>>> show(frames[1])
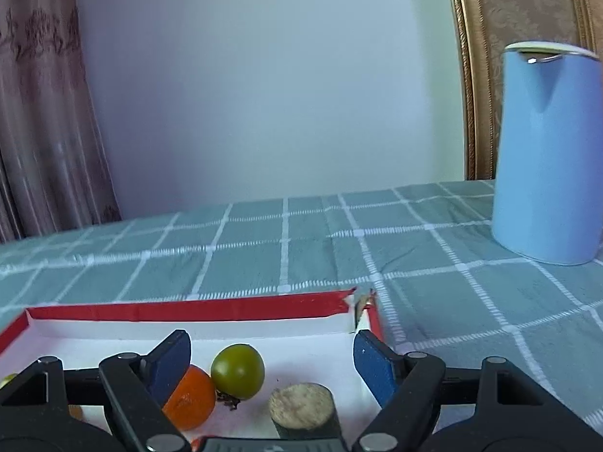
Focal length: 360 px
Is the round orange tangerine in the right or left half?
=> left
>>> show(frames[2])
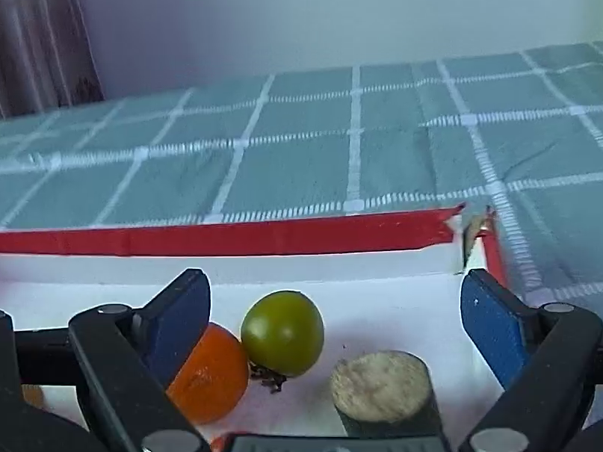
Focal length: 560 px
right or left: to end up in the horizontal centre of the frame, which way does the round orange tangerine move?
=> right
